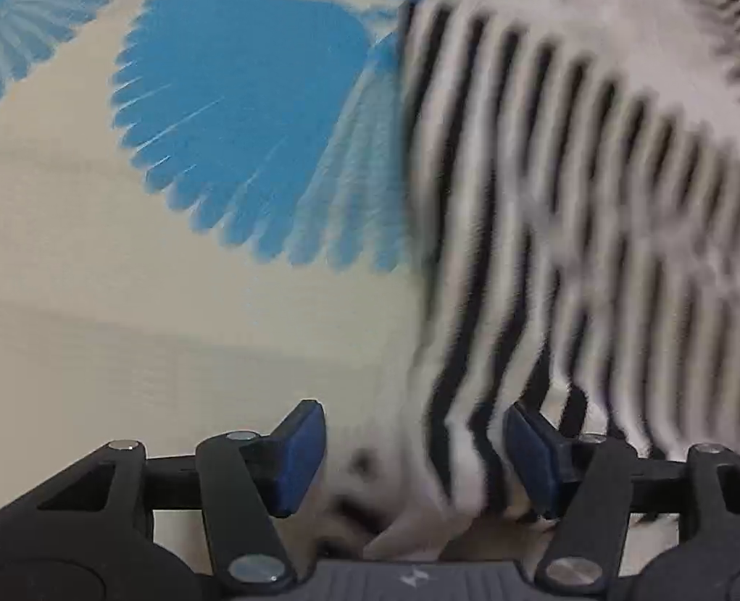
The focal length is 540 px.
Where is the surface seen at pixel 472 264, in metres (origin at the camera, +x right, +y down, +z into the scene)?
(0.039, -0.014, 0.206)

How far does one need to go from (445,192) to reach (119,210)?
0.470 feet

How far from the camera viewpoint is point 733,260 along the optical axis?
0.21 m

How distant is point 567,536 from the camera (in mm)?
68

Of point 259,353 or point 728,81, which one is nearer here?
point 259,353

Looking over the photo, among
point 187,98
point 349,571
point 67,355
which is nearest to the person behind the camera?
point 349,571

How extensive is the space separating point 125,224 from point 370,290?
0.11m

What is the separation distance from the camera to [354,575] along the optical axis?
6.2 cm

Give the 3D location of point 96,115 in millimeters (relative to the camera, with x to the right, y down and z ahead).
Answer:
(-143, -92, 242)

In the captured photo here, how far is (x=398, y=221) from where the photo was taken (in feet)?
0.74

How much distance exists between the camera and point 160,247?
0.715ft

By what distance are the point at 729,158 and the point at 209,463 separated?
0.28 m

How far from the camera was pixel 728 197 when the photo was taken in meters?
0.22

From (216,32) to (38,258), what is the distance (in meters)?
0.15

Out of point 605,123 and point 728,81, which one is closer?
point 605,123

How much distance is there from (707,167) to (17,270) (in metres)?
0.33

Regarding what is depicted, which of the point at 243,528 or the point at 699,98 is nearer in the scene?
the point at 243,528

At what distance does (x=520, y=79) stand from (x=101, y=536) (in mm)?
234

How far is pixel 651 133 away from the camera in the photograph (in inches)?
8.94

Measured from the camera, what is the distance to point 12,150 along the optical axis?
0.23 metres

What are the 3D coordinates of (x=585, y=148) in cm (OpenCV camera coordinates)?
(9.3, -6.7, 21.9)

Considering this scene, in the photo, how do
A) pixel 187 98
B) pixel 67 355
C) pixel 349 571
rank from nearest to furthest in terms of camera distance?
pixel 349 571 → pixel 67 355 → pixel 187 98

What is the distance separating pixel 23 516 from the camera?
66mm
